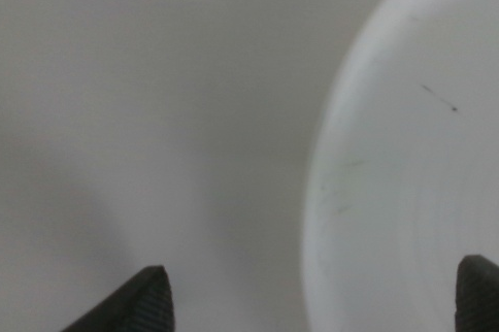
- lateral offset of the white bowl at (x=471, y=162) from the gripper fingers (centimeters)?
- 5.4cm right
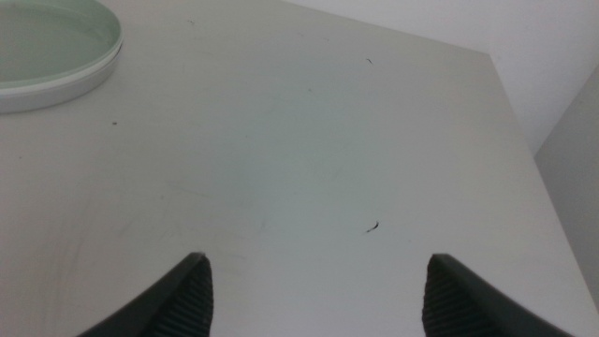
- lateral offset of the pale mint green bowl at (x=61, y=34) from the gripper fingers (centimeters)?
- 23.3cm left
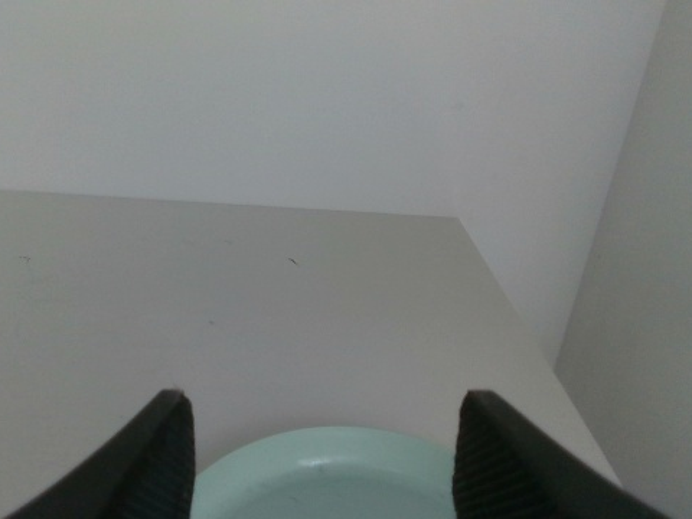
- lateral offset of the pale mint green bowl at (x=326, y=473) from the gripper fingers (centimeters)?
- 1.0cm right
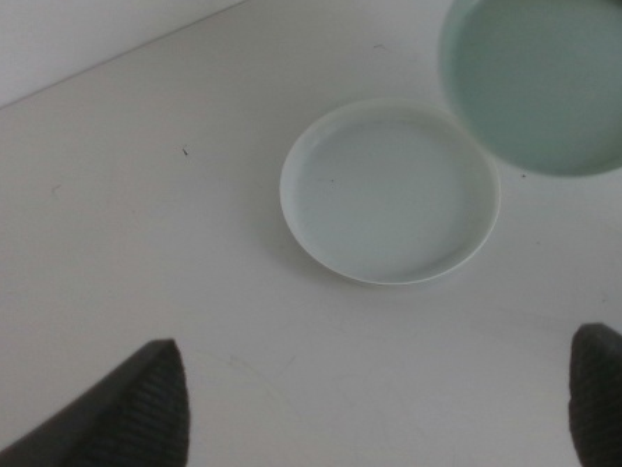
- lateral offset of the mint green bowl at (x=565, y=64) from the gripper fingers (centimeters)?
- 14.6cm right
